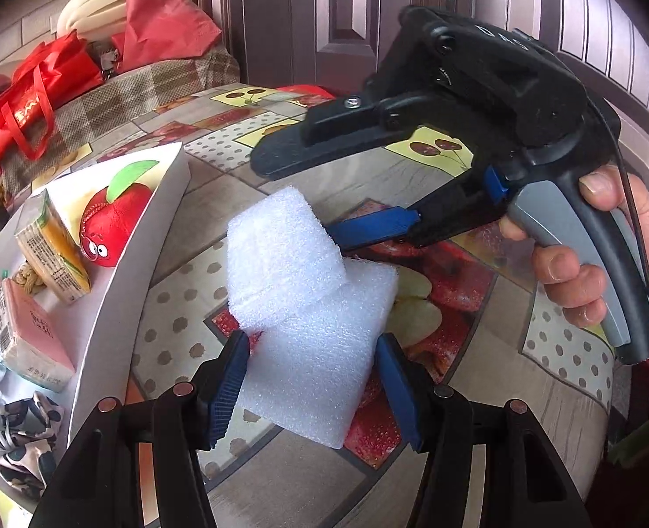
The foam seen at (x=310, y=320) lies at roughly 4 inches from the camera.
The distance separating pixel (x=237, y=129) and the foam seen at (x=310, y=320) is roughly 13 inches.
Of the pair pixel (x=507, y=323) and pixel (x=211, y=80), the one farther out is pixel (x=211, y=80).
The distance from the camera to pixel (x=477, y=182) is 5 inches.
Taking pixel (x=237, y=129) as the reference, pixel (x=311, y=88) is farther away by 15 inches.
